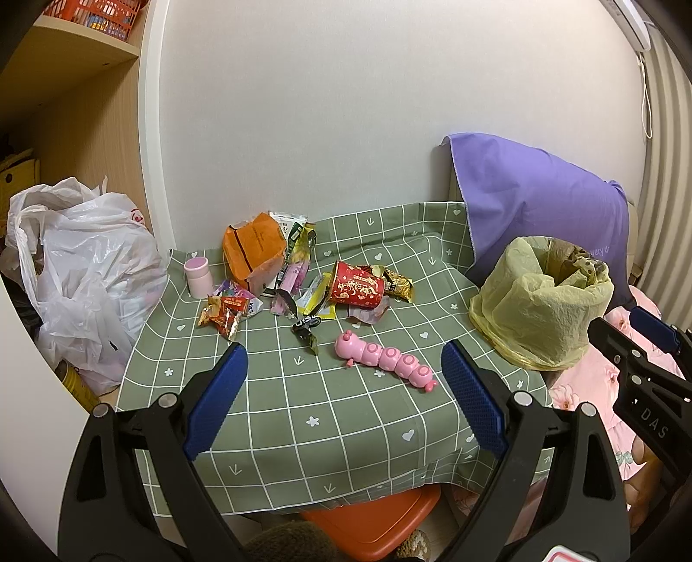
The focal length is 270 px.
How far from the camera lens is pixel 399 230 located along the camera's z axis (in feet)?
1.704

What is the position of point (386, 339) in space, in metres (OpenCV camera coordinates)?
(0.071, 0.088, 0.387)

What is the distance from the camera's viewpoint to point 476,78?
16.17 inches

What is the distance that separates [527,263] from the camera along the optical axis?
375 millimetres

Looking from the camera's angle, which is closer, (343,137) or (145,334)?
(145,334)

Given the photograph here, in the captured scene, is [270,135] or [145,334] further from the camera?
[270,135]

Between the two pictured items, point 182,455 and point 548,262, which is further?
point 548,262

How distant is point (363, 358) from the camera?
0.338m

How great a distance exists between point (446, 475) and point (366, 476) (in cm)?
34.7

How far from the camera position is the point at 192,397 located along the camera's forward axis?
0.230 ft

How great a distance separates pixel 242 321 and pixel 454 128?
1.900 feet

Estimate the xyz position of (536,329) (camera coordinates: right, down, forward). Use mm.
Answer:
(284, 71, 300)

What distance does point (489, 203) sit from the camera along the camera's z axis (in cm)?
45.7

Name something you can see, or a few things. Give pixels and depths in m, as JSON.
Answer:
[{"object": "desk", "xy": [303, 415], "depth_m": 0.274}]

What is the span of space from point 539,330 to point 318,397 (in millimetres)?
322

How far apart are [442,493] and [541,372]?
0.506m

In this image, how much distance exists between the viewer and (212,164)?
42.6 centimetres

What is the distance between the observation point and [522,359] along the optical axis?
31.6 centimetres
